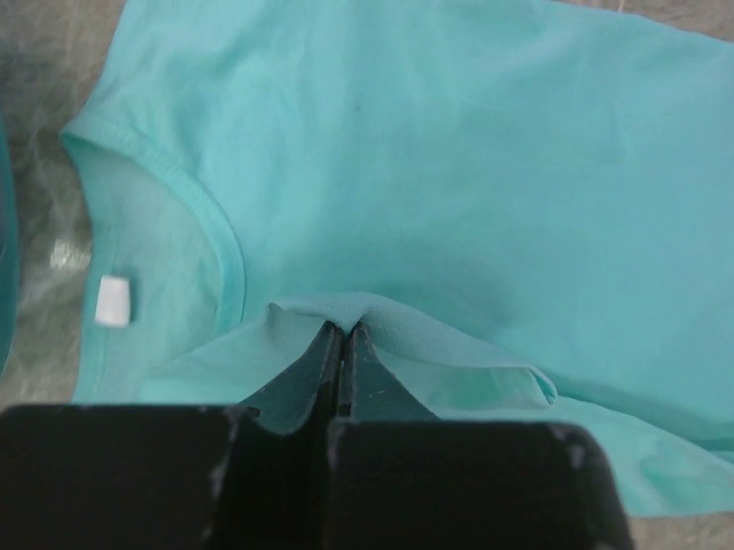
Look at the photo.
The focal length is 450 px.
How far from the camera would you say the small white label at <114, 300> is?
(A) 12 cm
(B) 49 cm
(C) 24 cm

C

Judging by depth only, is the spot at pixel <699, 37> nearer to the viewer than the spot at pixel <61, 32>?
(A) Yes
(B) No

B

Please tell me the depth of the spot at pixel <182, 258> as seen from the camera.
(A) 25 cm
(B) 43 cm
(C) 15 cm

A

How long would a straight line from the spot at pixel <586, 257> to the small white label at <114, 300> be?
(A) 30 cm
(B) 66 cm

A

